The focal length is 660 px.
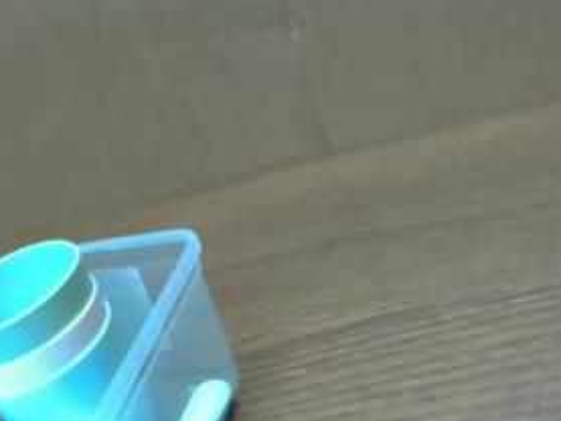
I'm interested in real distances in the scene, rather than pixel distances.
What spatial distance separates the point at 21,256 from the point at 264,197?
0.288 metres

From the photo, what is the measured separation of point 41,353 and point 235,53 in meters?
0.369

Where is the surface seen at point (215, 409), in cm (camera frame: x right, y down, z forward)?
(-3.5, 10.7, 35.5)

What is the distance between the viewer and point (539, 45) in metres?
0.556

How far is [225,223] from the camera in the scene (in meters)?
0.585

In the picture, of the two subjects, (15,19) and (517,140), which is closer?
(517,140)

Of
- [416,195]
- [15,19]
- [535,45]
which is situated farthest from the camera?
[15,19]

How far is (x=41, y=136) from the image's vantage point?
0.664 meters

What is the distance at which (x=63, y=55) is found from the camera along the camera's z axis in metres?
0.616

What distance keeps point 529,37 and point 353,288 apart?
28.2cm

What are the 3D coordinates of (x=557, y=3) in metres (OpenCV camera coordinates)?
(0.228, -0.171, 0.537)

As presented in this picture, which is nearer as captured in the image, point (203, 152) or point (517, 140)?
point (517, 140)

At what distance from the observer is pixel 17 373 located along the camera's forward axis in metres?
0.296

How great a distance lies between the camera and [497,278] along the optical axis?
0.398 metres

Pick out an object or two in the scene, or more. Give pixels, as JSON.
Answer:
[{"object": "container", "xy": [177, 262]}]

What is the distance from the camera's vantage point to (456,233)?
452mm

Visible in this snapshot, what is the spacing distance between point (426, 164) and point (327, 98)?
0.114 m

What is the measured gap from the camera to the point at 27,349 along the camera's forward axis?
294 mm
